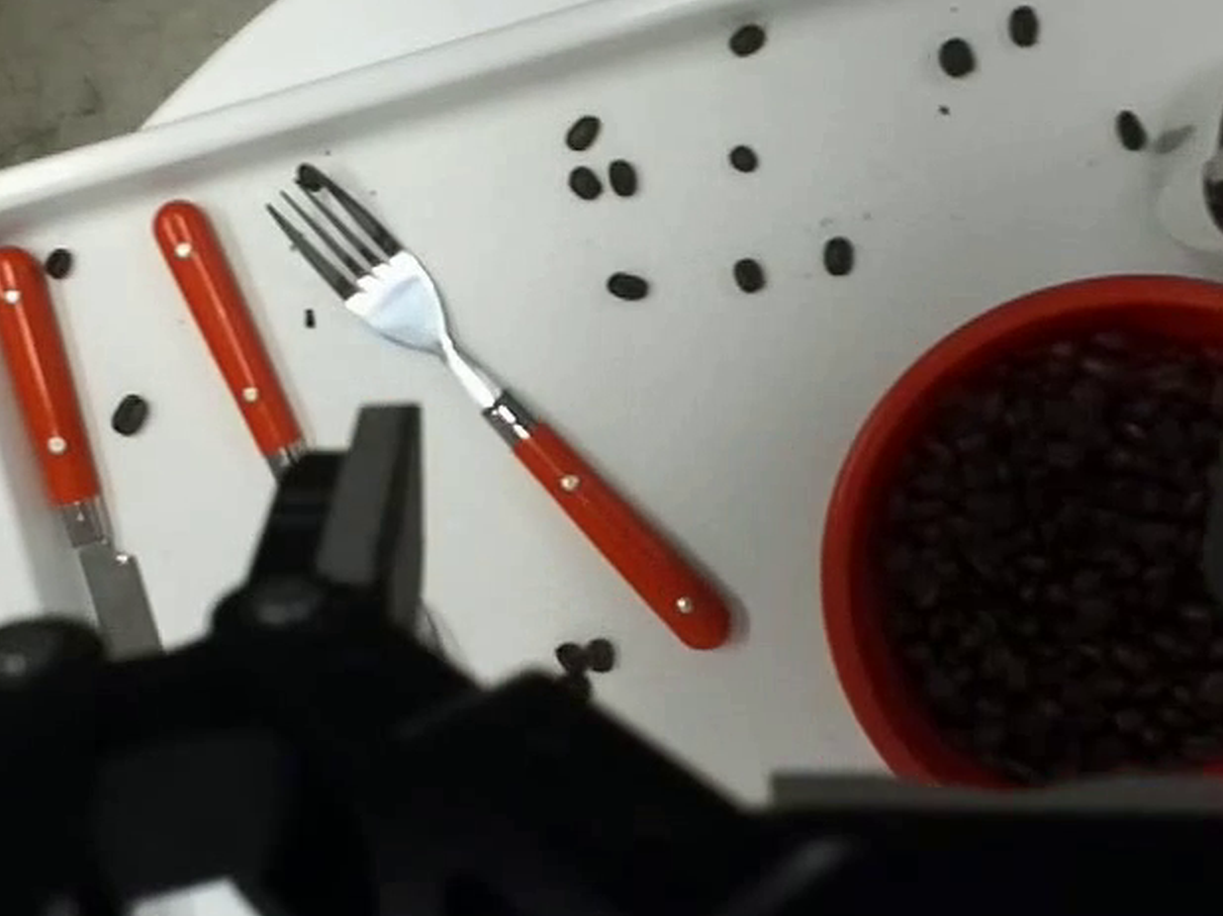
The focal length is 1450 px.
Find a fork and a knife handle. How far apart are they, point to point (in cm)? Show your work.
Fork: pixel (357, 254), depth ≈ 46.1 cm
Knife handle: pixel (14, 279), depth ≈ 46.5 cm
Offset across the image ≈ 11.0 cm
Depth offset = 46.5 - 46.1 = 0.4 cm
Total distance = √(offset across the image² + depth offset²) = √(11.0² + 0.4²) = 11.0 cm
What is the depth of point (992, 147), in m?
0.435
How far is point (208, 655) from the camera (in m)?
0.113
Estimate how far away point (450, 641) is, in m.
0.469
